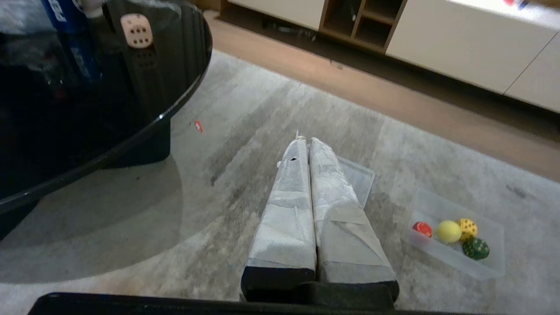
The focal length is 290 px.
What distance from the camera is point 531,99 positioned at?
1.305m

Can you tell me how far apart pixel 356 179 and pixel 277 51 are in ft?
2.952

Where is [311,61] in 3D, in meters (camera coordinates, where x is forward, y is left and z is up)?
(1.520, -0.168, 0.544)

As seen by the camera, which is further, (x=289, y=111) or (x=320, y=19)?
(x=320, y=19)

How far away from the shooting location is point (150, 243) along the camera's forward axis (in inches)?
30.19

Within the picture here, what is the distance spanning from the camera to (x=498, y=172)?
1132 mm

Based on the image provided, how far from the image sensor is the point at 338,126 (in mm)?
1190

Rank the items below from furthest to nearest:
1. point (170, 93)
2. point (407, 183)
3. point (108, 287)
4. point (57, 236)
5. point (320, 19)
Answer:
point (320, 19) → point (407, 183) → point (57, 236) → point (108, 287) → point (170, 93)

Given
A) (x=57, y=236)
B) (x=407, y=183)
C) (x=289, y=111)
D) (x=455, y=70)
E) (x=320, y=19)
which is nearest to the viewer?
(x=57, y=236)

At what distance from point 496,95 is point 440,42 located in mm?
492

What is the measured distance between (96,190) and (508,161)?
1565 mm

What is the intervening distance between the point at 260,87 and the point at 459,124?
3.118 ft

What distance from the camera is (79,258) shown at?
0.719 m

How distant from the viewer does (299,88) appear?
133.8cm

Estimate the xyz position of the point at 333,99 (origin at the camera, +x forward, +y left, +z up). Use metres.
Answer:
(1.315, -0.249, 0.297)

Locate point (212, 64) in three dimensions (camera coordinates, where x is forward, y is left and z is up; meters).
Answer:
(1.370, 0.328, 0.478)

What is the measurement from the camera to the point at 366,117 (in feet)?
4.122

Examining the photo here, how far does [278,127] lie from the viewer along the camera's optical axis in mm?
1137

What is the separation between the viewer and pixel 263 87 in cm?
130.5

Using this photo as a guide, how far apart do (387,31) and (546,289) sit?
127.4 cm

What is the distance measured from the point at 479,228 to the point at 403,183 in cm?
26.5

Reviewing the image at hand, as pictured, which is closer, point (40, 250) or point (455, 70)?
point (40, 250)

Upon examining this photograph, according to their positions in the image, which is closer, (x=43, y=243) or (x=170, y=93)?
(x=170, y=93)
